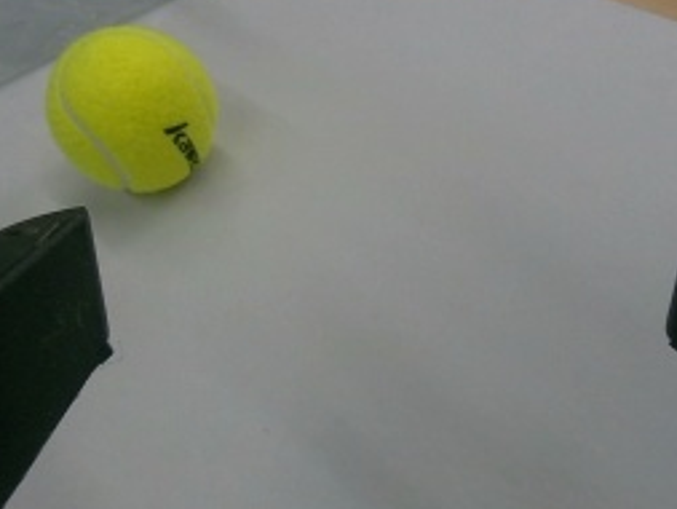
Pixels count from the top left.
### Say how far the spot at pixel (263, 137) is from the spot at pixel (458, 333). (in cm)
13.4 centimeters

### Point to a ball.
(132, 108)

### Which one is more in the foreground, the spot at pixel (282, 499) or the spot at pixel (30, 234)?
the spot at pixel (30, 234)

